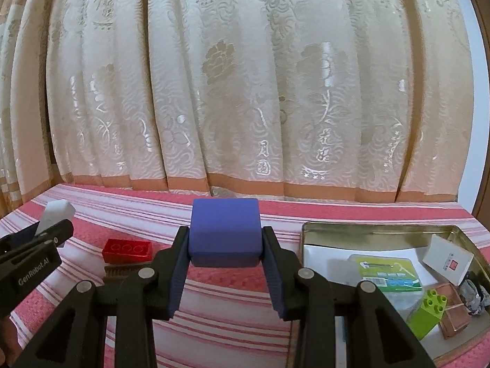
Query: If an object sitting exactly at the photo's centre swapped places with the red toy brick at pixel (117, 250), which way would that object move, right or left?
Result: Left
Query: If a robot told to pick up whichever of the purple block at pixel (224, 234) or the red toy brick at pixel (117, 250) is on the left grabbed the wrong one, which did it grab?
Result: The purple block
